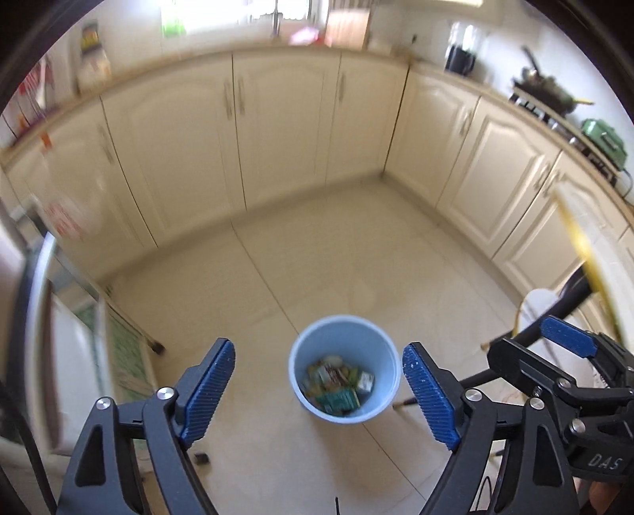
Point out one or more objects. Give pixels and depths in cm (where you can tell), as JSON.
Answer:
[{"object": "tiled floor", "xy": [325, 246], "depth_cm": 105.2}, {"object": "blue bin", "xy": [301, 357]}]

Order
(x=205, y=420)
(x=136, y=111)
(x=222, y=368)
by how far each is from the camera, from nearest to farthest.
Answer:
(x=205, y=420) < (x=222, y=368) < (x=136, y=111)

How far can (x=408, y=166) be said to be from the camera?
4.131ft

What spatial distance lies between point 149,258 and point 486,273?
154.0 cm

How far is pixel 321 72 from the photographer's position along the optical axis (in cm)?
67.6

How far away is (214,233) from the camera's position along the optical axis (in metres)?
1.029

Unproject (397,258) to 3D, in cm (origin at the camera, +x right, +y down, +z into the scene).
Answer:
(33.8, -8.7, 105.4)

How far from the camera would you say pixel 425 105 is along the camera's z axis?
95.2 cm

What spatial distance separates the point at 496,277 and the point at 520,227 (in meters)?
0.291

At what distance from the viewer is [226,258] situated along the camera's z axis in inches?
38.08

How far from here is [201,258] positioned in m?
0.949

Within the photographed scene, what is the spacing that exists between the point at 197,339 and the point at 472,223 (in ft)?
4.231

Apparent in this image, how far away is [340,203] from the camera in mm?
1241

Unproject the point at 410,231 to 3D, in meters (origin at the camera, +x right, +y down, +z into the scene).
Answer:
(0.447, -0.228, 1.170)

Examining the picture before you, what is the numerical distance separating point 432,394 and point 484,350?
985 millimetres

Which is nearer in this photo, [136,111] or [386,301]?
[136,111]

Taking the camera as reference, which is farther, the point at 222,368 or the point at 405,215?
the point at 405,215

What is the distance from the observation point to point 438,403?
0.071 meters
